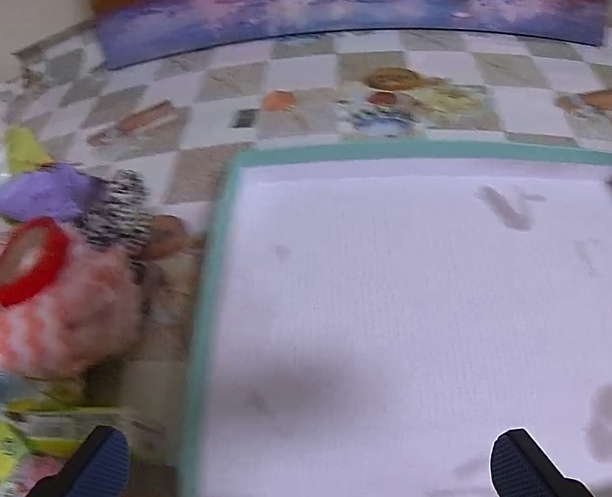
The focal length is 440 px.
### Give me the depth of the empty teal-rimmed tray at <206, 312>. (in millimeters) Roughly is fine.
around 226 millimetres

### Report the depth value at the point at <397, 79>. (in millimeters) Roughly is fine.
around 366 millimetres

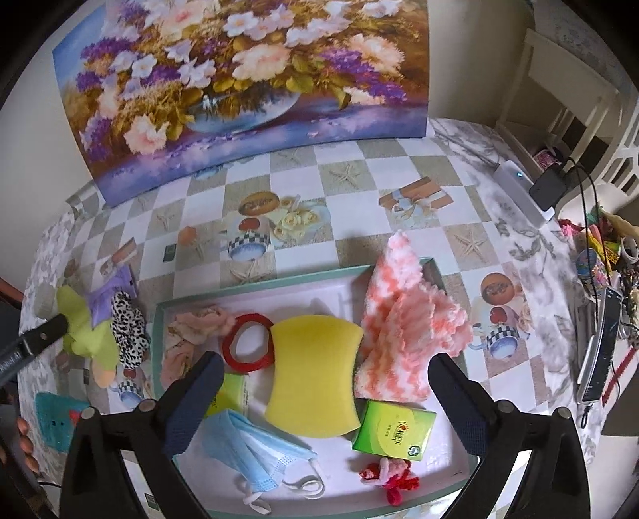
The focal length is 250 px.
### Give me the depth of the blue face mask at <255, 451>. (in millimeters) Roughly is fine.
around 165 millimetres

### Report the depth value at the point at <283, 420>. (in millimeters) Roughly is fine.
around 172 millimetres

